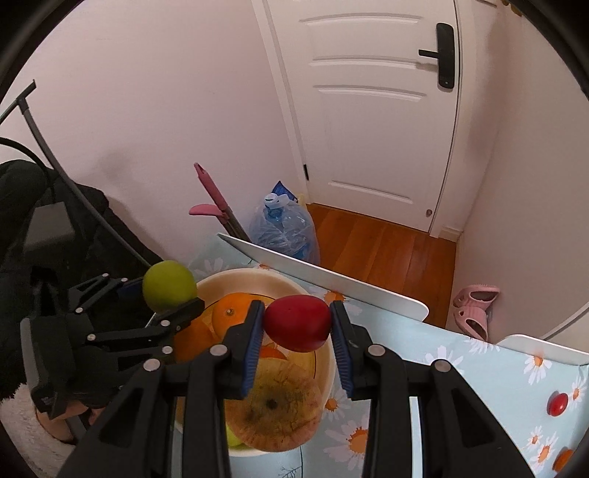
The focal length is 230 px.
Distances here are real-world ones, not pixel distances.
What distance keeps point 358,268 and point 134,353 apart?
1096 mm

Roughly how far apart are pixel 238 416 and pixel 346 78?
105.1 centimetres

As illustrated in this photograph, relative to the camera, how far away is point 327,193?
1.33 metres

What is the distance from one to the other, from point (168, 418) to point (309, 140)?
3.971 feet

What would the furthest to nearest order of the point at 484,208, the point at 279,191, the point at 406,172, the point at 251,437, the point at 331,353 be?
the point at 279,191, the point at 406,172, the point at 484,208, the point at 331,353, the point at 251,437

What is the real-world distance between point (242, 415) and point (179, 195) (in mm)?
736

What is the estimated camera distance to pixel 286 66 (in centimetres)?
77.1

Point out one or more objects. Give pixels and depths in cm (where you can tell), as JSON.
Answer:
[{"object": "white panelled door", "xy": [372, 110], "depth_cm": 79.0}, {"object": "small red fruit", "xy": [558, 403]}, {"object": "blue water jug", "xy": [284, 228]}]

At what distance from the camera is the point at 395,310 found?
0.692 feet

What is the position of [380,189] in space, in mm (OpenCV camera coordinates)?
(451, -326, 1110)

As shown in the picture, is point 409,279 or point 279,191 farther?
point 279,191

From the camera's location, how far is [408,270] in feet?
3.44

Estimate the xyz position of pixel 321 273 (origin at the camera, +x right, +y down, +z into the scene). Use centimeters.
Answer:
(2.7, 2.3, 23.0)

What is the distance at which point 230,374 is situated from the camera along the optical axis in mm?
66

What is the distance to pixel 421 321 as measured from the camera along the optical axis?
0.662 feet

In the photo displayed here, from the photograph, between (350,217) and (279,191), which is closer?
(279,191)

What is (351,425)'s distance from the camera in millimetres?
159

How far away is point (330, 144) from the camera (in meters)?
1.04
